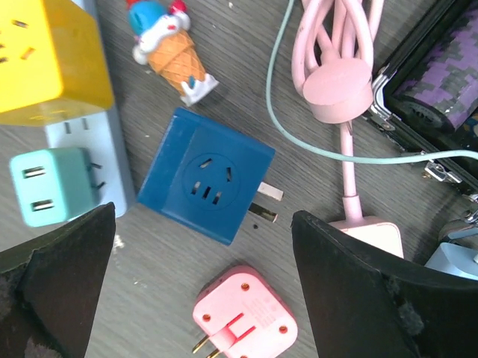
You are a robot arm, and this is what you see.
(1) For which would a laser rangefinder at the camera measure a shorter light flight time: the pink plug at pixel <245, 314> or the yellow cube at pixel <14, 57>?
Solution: The yellow cube.
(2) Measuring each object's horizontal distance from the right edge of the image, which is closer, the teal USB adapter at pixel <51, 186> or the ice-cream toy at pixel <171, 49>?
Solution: The ice-cream toy.
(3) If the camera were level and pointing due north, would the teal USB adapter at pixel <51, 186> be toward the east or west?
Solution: West.
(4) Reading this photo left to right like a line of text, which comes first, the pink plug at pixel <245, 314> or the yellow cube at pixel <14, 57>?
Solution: The yellow cube.
